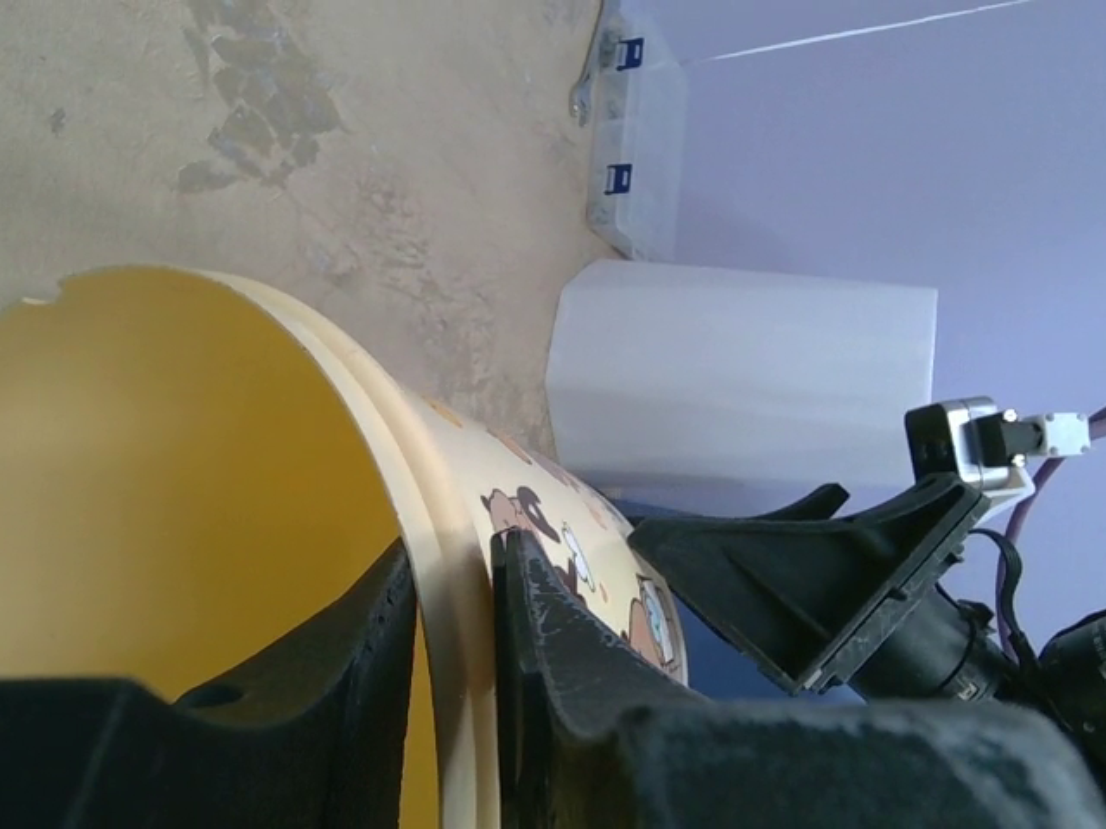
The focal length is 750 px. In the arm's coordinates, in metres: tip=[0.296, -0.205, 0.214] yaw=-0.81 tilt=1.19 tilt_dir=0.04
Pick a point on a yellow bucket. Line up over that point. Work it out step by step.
Yellow bucket: at (161, 461)
Going straight down, the gripper lands at: (48, 484)
Gap right in the picture ≈ 0.017 m
Gap up in the picture ≈ 0.007 m
Picture right, in the arm's axes = (cos(yaw), sin(yaw)) = (cos(-0.81), sin(-0.81)) = (0.689, -0.724)
Picture up, in the arm's axes = (-sin(yaw), cos(yaw)) = (0.724, 0.689)
Move = gap right × picture right + gap up × picture up = 0.017 × (0.689, -0.724) + 0.007 × (0.724, 0.689) = (0.017, -0.007) m
New position = tip + move = (0.296, -0.205) + (0.017, -0.007) = (0.313, -0.212) m
Length of the move = √(0.017² + (-0.007)²) = 0.018 m
Lined up already (within 0.02 m)? 0.018 < 0.02, so yes
